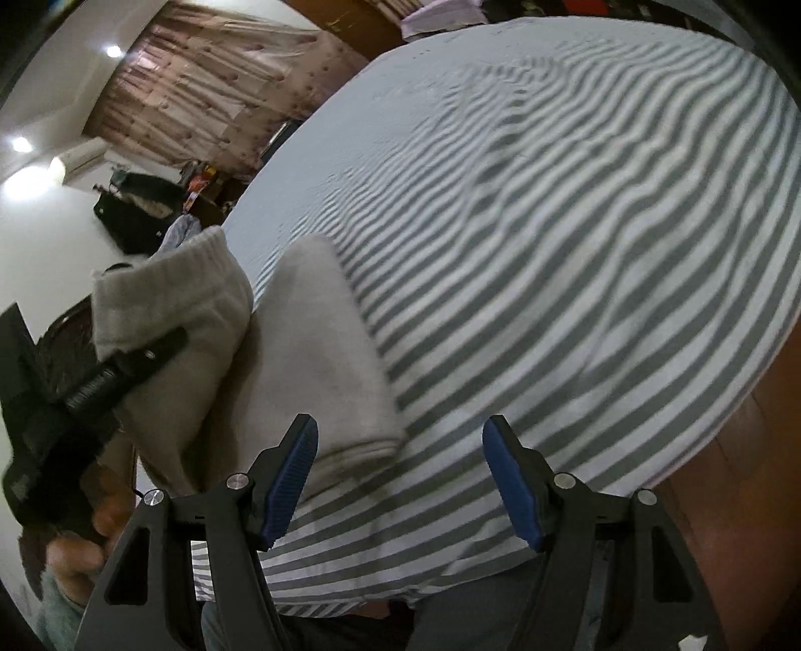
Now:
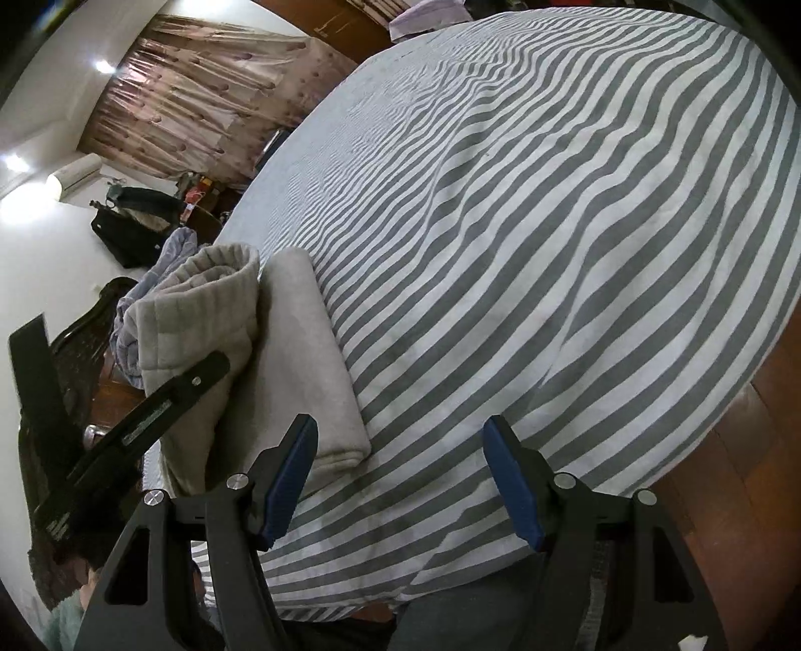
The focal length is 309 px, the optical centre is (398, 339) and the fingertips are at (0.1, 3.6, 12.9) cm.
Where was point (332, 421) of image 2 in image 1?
[359, 410]
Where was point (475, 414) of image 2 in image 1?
[516, 403]
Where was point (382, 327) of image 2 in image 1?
[419, 314]
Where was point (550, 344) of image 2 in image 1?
[590, 335]
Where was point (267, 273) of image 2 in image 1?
[285, 258]
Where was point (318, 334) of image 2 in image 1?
[344, 320]
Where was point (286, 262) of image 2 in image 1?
[312, 248]
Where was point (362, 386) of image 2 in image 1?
[398, 373]
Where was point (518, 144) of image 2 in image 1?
[553, 148]
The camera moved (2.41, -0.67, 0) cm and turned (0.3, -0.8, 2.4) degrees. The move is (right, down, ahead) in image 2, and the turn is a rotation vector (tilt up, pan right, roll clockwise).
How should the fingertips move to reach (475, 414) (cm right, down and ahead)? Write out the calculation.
Match in image 1: (516, 403)
Lens distortion: too large to triangulate
Depth by eye ≈ 13.3 cm
Right of the camera ≈ 3.5 cm
Down from the camera ≈ 3.4 cm
From the fingertips = (right, down, depth) − fingertips = (3.5, 3.4, 13.3) − (0.1, 3.6, 12.9) = (3.4, -0.2, 0.4) cm
Between the fingers? maybe
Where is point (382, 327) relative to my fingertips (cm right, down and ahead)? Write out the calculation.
Match in image 1: (419, 314)
Lens distortion: small
Without the rotation = (419, 314) rotated by (-0.3, 0.8, -2.4) degrees = (422, 315)
Parallax in x = 422 − 382 = 40 px
Pixels from centre = 422 − 398 = 24 px
Depth = (focal length × move right − pixels from centre × move ahead) / parallax = (309 × 2.41 − 24 × 0) / 40 = (744.69 − 0) / 40 = 744.69 / 40 = 18.6 cm
Right of the camera = (x − centre x) × depth / focal length = (382 − 398) × 18.6 / 309 = -1.0 cm
Down from the camera = (y − centre y) × depth / focal length = (327 − 339) × 18.6 / 309 = -0.7 cm
From the fingertips = (right, down, depth) − fingertips = (-1.0, -0.7, 18.6) − (0.1, 3.6, 12.9) = (-1.1, -4.3, 5.7) cm
Between the fingers? no
